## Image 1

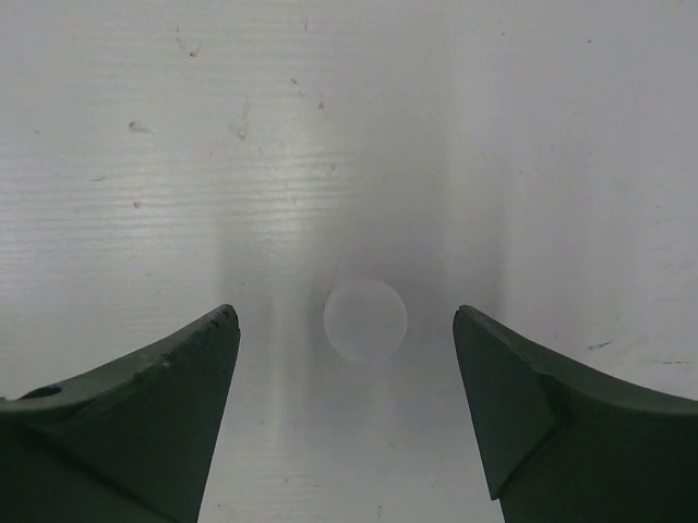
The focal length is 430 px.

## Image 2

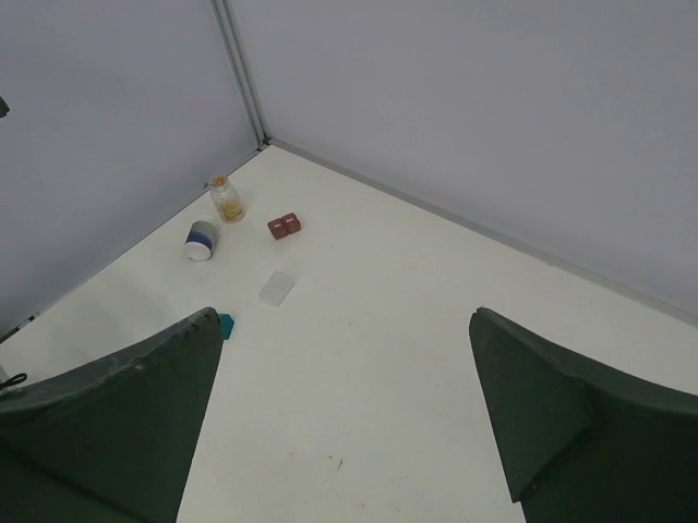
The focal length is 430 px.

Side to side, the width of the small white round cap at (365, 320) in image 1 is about 4.1 cm.
